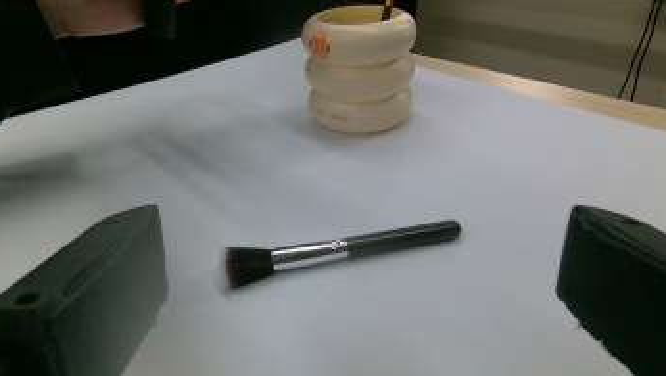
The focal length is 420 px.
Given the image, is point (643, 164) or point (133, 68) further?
point (133, 68)

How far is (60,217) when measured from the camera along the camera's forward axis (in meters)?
0.31

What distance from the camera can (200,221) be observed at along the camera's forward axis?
0.30 meters

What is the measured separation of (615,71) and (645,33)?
124 mm

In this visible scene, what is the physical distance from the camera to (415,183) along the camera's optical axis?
0.32 meters

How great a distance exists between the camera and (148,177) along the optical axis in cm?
35.1

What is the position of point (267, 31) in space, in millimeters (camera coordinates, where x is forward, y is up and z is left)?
(1059, 398, 167)

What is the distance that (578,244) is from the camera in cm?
8.5

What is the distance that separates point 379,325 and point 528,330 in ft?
0.24

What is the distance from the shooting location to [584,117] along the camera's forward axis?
39.1cm

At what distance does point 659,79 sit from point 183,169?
1.41 m

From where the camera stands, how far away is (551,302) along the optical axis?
219 mm

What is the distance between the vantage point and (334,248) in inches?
9.86

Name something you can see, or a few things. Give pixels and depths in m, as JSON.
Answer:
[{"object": "brush", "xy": [340, 250], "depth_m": 0.250}, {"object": "pot", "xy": [359, 70], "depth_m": 0.354}]

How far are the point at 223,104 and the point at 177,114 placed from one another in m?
0.05

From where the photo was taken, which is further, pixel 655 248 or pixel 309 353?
pixel 309 353

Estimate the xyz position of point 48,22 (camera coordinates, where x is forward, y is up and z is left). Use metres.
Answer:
(0.312, 0.127, 0.217)

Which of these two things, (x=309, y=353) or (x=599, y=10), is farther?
(x=599, y=10)
